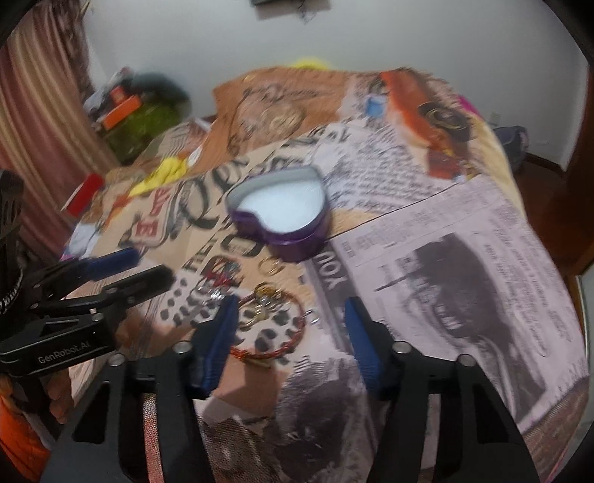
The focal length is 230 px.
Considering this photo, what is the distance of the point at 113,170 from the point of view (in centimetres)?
81.3

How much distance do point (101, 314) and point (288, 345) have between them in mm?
115

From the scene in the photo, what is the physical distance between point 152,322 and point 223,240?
0.344 ft

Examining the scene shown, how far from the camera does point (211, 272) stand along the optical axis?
0.197m

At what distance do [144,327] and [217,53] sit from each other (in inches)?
62.65

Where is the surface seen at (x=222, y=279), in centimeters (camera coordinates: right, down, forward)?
(-6.4, 3.2, 19.1)

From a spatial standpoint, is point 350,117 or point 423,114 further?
point 423,114

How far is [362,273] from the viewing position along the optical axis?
0.175m

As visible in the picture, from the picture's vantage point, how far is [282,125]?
0.516 m

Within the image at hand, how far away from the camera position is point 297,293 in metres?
0.175

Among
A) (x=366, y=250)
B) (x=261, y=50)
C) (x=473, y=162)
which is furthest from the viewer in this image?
(x=261, y=50)

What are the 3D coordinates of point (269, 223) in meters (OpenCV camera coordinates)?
(-0.023, -0.015, 0.196)

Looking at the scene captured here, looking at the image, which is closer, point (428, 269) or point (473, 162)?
point (428, 269)

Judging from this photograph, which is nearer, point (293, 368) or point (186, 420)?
point (186, 420)

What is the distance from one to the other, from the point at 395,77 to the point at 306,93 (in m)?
0.302

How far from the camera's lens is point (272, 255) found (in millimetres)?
208

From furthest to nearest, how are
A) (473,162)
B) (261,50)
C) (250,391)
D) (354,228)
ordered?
(261,50), (473,162), (354,228), (250,391)

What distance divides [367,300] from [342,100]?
0.479 m

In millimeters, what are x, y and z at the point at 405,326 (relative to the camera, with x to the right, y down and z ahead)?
(73, 56, 137)

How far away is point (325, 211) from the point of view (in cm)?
19.9

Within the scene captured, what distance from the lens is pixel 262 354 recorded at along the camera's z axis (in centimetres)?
13.7

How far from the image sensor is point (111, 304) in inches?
3.86

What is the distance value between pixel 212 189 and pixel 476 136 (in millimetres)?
591
